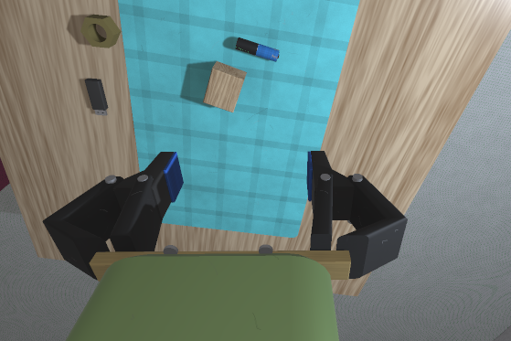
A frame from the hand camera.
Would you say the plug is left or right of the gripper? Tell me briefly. Pretty sure it's left.
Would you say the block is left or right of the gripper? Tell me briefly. Pretty sure it's left.
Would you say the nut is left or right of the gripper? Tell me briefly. Pretty sure it's left.
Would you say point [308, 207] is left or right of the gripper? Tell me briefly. Pretty sure it's right.
